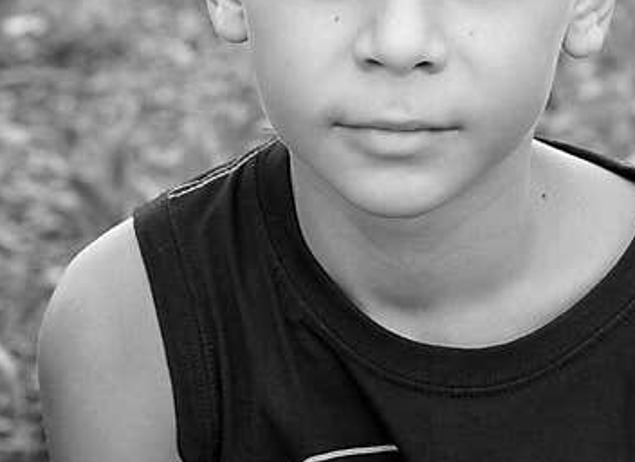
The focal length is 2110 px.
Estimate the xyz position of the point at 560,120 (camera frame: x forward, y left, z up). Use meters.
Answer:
(4.02, -0.46, 0.21)

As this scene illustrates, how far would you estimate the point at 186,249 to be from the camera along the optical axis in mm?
1845

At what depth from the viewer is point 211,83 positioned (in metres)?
4.50

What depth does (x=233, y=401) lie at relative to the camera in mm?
1804

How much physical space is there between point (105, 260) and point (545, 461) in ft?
1.39

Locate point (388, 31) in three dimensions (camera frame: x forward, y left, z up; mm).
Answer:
(1543, -52, 146)

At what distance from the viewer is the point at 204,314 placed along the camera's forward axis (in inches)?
71.5

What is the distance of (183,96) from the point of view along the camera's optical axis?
445cm

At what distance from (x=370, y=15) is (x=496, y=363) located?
345 mm

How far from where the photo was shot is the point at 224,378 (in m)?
1.80

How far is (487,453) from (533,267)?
6.8 inches

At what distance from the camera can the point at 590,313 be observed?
69.4 inches

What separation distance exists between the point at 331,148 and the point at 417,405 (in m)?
0.26

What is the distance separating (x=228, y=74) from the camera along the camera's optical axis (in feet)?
14.9

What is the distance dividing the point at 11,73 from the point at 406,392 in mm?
2968

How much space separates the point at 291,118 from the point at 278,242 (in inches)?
9.4

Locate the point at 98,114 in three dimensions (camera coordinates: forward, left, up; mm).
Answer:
(4376, 452, 240)

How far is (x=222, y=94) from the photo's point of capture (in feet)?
14.6
